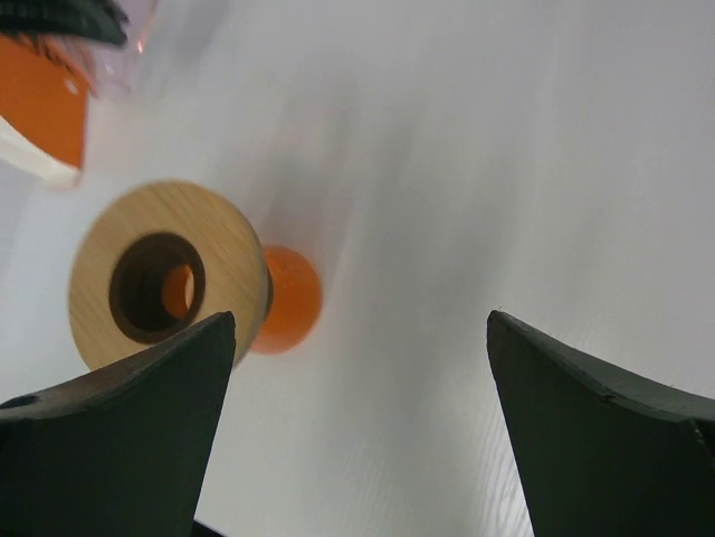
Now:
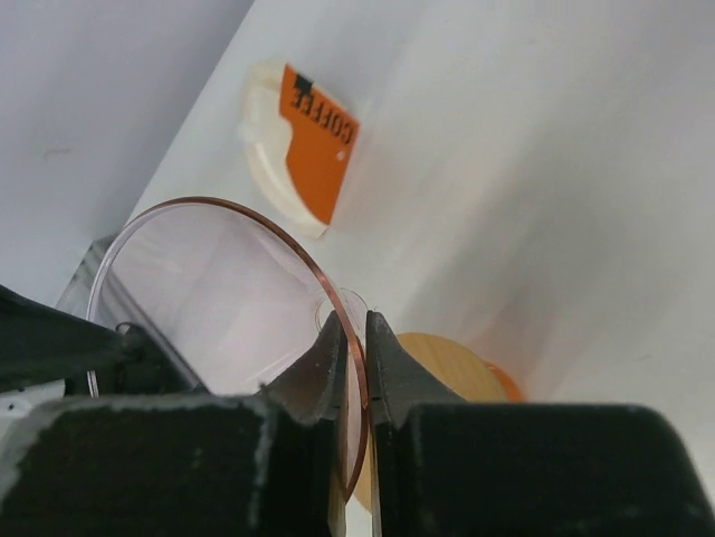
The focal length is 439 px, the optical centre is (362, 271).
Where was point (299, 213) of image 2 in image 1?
[40, 161]
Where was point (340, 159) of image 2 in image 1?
[75, 93]
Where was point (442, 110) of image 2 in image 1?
[175, 19]
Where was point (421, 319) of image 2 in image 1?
hidden
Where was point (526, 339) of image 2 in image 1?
[305, 212]
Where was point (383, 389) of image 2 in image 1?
on the gripper
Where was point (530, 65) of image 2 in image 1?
out of view
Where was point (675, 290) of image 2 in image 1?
[416, 122]
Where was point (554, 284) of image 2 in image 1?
[317, 152]
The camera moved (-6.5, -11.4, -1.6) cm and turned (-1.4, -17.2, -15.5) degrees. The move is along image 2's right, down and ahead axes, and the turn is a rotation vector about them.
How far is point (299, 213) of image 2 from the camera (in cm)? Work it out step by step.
In image 1: (40, 161)
Lens distortion: small
Without the rotation = (40, 161) rotated by (1.4, 17.2, 15.5) degrees = (242, 110)
Parallax in y = 110 − 213 = -103 px
Pixels from centre = 110 − 271 = -161 px
Depth = (focal length × move down − pixels from centre × move ahead) / parallax = (439 × (-11.4) − (-161) × (-1.6)) / (-103) = (-5004.6 − 257.6) / (-103) = -5262.2 / (-103) = 51.1 cm
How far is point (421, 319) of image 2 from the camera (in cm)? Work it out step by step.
In image 1: hidden, so can't triangulate
Estimated depth ≈ 43.0 cm
